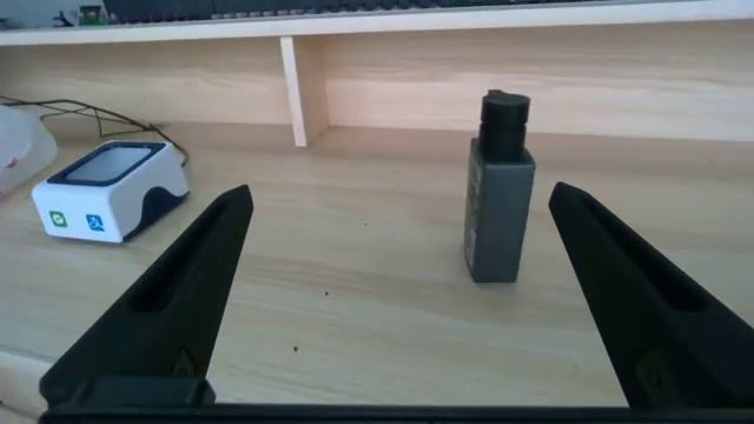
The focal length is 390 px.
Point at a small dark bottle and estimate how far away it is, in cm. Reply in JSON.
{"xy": [501, 163], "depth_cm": 25.7}
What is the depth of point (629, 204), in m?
0.399
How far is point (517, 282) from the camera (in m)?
0.307
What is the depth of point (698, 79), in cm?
48.7
